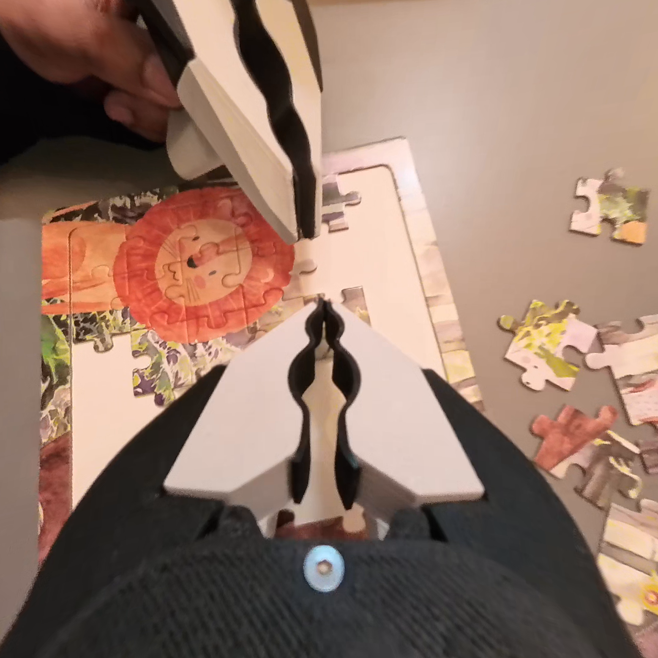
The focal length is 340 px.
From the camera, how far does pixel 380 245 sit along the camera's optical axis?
18.2 cm

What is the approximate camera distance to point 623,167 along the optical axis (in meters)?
0.18

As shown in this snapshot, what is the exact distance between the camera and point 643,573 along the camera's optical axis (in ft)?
0.46

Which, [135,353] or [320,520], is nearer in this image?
[320,520]

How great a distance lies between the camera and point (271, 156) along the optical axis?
0.404 feet

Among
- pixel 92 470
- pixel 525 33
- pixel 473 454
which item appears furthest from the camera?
pixel 525 33

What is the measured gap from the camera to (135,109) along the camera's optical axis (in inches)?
6.49

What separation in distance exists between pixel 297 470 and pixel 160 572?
0.096 feet

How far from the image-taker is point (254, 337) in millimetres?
175

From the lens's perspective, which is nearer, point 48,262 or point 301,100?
point 301,100

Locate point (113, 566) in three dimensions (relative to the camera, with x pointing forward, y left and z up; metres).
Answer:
(0.052, 0.034, -0.037)

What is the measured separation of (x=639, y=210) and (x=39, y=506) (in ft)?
1.09

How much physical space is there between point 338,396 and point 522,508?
0.11m

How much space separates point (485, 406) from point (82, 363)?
0.672ft

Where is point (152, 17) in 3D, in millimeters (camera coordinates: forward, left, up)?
(105, 54, 95)

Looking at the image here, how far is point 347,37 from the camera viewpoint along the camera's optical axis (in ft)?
0.71

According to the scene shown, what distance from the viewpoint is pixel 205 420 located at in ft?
0.26

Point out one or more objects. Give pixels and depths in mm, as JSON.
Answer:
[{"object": "puzzle tray", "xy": [434, 260], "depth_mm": 178}, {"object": "finished orange lion", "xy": [201, 265], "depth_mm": 186}]
